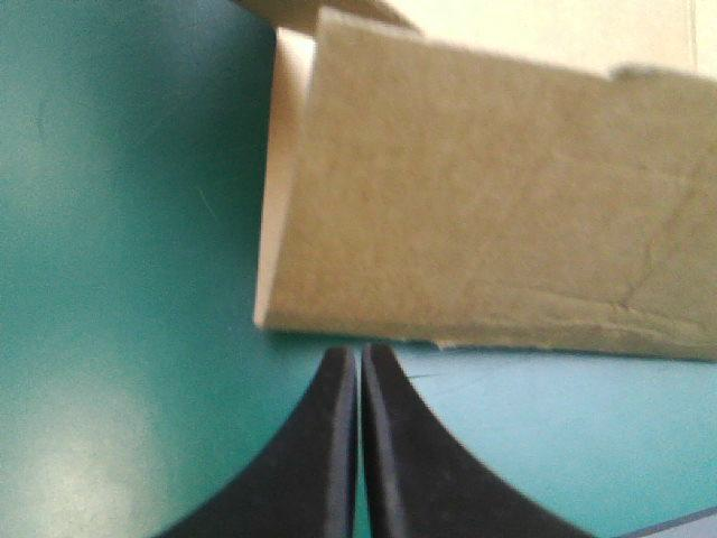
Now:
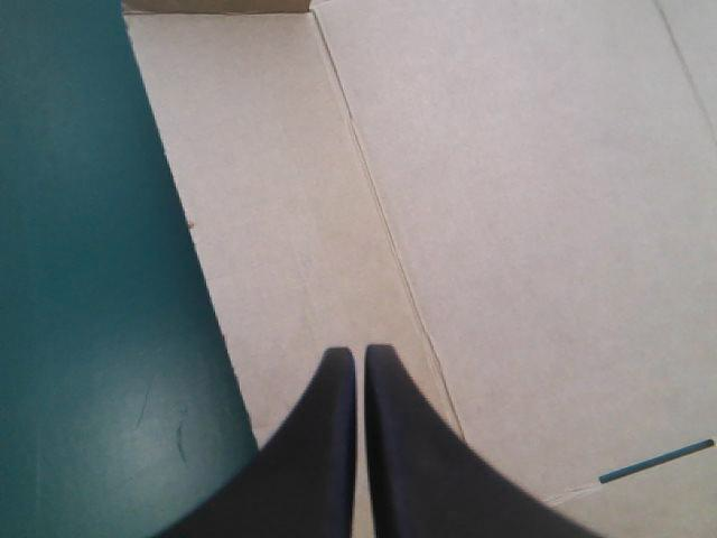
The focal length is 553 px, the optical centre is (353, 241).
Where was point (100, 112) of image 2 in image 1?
out of view
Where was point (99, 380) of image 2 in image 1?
out of view
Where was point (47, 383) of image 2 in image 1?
out of view
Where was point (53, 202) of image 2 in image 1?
out of view
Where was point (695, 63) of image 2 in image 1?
out of view
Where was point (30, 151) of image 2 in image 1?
out of view
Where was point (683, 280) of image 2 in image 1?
out of view
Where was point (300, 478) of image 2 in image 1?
on the gripper
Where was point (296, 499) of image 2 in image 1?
on the gripper
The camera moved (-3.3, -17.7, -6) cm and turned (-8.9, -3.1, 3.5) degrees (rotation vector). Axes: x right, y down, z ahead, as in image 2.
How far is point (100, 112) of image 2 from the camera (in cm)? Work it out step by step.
In image 1: out of view, so can't triangulate
Depth ≈ 30.1 cm
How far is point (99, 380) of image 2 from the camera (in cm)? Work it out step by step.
In image 1: out of view, so can't triangulate
Depth ≈ 28.4 cm
